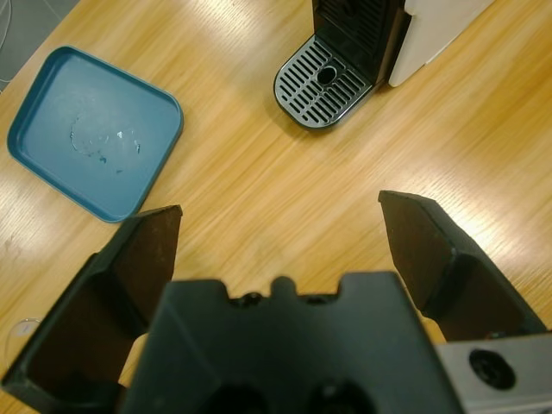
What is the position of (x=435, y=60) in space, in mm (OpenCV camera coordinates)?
(159, -169, 262)

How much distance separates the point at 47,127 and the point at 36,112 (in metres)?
0.031

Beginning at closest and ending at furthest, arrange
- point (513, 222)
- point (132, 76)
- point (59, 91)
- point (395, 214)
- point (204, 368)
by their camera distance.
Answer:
point (204, 368) < point (395, 214) < point (513, 222) < point (132, 76) < point (59, 91)

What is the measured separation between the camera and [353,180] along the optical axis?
26.9cm

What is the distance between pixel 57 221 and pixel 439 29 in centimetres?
46.8

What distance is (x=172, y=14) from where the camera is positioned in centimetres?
32.0

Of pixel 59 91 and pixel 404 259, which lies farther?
pixel 59 91

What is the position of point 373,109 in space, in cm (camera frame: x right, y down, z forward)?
(9.6, -12.1, 27.0)

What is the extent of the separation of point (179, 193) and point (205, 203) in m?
0.035

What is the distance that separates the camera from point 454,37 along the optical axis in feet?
0.843

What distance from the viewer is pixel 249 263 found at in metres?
0.282

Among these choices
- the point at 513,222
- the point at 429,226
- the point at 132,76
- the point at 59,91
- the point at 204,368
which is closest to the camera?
the point at 204,368

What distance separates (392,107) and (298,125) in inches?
3.93

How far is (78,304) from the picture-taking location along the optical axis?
0.064m

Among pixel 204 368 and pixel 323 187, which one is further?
pixel 323 187

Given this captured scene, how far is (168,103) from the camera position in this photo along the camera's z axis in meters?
0.309

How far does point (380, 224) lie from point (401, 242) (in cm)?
16.8

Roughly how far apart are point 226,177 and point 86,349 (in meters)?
0.244

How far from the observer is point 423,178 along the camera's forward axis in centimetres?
25.7

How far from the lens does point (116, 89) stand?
1.059ft

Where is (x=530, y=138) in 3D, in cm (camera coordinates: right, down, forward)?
(24.0, -8.3, 24.2)

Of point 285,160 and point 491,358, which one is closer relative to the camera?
point 491,358

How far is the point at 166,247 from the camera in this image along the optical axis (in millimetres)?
105
